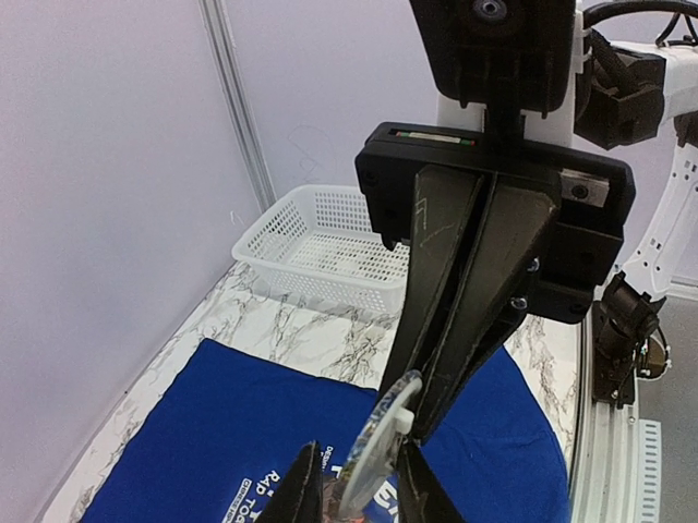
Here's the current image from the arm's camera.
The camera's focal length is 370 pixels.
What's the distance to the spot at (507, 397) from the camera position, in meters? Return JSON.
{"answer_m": 0.458}

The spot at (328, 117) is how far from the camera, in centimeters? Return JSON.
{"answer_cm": 68.3}

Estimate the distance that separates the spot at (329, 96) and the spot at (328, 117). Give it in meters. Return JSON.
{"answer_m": 0.045}

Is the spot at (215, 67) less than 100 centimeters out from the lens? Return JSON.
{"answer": true}

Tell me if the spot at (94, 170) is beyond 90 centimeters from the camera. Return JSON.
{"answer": false}

